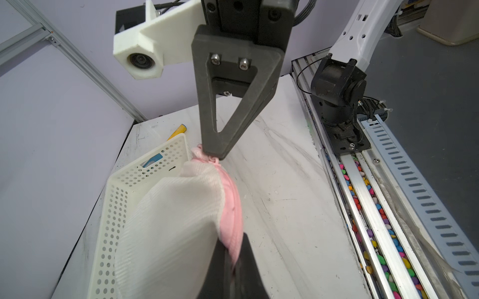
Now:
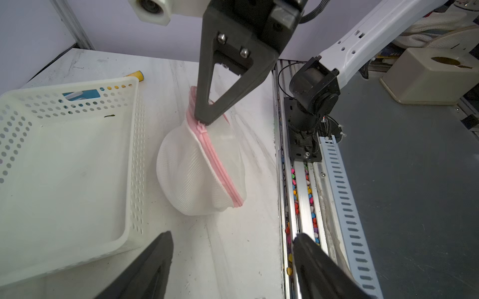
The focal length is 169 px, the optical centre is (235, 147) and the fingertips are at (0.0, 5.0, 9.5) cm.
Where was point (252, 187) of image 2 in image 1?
[305, 194]
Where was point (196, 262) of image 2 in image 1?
[274, 275]
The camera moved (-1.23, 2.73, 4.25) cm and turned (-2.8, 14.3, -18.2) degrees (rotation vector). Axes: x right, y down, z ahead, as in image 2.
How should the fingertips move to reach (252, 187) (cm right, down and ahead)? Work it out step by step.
Match in image 1: (305, 194)
Lens distortion: small
With the camera's turn undone = (305, 194) rotated by (2.8, -14.3, 18.2) degrees = (244, 195)
Shift in x = 244 - 252 = -8 px, too small to triangulate
Depth by eye ≈ 34.4 cm
Right of the camera ≈ 3.5 cm
Down from the camera ≈ 7.7 cm
Offset = (right, down, depth) - fingertips = (3.5, 7.7, 34.4) - (0.0, 5.0, 9.5) = (3.5, 2.7, 24.9) cm
If I closed now, would that point be between the fingertips? no
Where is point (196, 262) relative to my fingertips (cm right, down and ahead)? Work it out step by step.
Match in image 1: (274, 275)
Lens distortion: small
With the camera's turn undone = (274, 275) rotated by (2.8, -14.3, 18.2) degrees = (192, 262)
Shift in x = 192 - 196 = -4 px, too small to triangulate
Depth by eye ≈ 26.6 cm
Right of the camera ≈ -6.2 cm
Down from the camera ≈ 17.2 cm
Offset = (right, down, depth) - fingertips = (-6.2, 17.2, 26.6) - (0.0, 5.0, 9.5) = (-6.2, 12.2, 17.1) cm
If I closed now, would that point be between the fingertips? no
